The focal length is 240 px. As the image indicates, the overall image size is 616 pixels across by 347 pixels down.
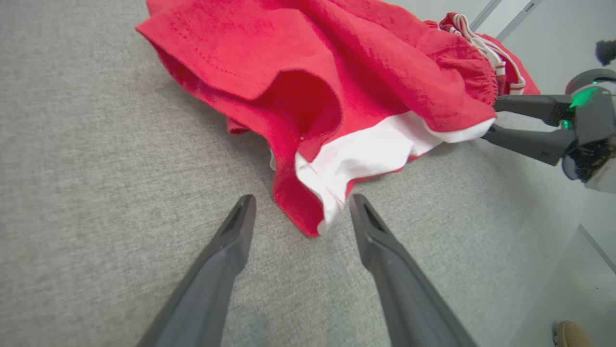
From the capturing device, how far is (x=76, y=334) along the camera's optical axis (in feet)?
0.241

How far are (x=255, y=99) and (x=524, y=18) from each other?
4.073 feet

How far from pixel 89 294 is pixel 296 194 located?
8.9cm

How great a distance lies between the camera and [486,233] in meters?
0.198

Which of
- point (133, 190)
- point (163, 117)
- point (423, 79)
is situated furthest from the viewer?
point (423, 79)

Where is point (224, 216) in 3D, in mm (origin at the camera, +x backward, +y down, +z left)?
(-112, 15, 40)

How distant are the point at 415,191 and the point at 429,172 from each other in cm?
3.3

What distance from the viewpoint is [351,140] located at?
143 mm

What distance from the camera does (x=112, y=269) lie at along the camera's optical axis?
86 millimetres

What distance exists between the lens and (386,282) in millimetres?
70

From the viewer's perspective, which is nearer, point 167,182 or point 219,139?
point 167,182

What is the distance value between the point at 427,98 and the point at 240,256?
157 millimetres

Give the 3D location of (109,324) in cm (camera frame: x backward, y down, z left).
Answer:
(-7.8, 4.9, 7.0)

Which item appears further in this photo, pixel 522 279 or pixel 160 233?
pixel 522 279

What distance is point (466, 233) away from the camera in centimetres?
18.8

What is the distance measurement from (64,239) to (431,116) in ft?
0.682

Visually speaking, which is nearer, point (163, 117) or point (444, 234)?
point (163, 117)

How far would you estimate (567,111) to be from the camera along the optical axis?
0.191 m

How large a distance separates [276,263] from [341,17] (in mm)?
163

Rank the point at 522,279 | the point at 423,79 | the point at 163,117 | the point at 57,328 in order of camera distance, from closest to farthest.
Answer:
the point at 57,328 < the point at 163,117 < the point at 423,79 < the point at 522,279

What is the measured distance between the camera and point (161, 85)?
134 millimetres

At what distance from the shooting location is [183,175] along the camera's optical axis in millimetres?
113

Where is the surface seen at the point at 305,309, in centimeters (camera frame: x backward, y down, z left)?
(-11.0, 5.9, 0.1)
